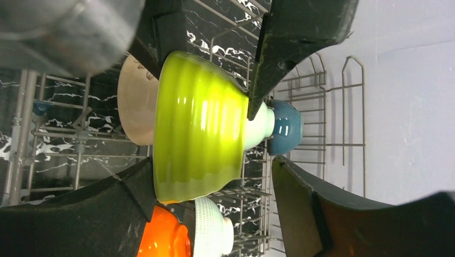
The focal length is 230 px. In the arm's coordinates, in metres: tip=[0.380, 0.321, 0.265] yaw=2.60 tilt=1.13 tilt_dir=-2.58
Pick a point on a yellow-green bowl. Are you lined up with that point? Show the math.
Yellow-green bowl: pixel (203, 103)
Where the gripper would land if it went straight down: (215, 158)
Offset right in the picture ≈ -0.022 m
Offset up in the picture ≈ 0.031 m
Picture right, in the arm's axes = (cos(yaw), sin(yaw)) = (cos(2.60), sin(2.60)) = (-0.857, 0.516)
Picture up, in the arm's axes = (-sin(yaw), cos(yaw)) = (-0.516, -0.857)
Move = offset right · picture right + offset up · picture up = -0.022 · (-0.857, 0.516) + 0.031 · (-0.516, -0.857) = (0.003, -0.038) m
Target = tip + move = (0.380, 0.321) + (0.003, -0.038) = (0.383, 0.283) m
Length of the move = √(0.003² + (-0.038)²) = 0.038 m
Lined up (within 0.02 m)? 0.038 ≥ 0.02, so no
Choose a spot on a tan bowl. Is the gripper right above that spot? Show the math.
Tan bowl: pixel (138, 83)
Where the gripper would land if it went straight down: (215, 158)
Offset right in the picture ≈ -0.004 m
Offset up in the picture ≈ 0.070 m
Picture right, in the arm's axes = (cos(yaw), sin(yaw)) = (cos(2.60), sin(2.60)) = (-0.857, 0.516)
Picture up, in the arm's axes = (-sin(yaw), cos(yaw)) = (-0.516, -0.857)
Move = offset right · picture right + offset up · picture up = -0.004 · (-0.857, 0.516) + 0.070 · (-0.516, -0.857) = (-0.033, -0.062) m
Target = tip + move = (0.380, 0.321) + (-0.033, -0.062) = (0.347, 0.259) m
Length of the move = √((-0.033)² + (-0.062)²) = 0.070 m
Lined up (within 0.02 m)? 0.070 ≥ 0.02, so no
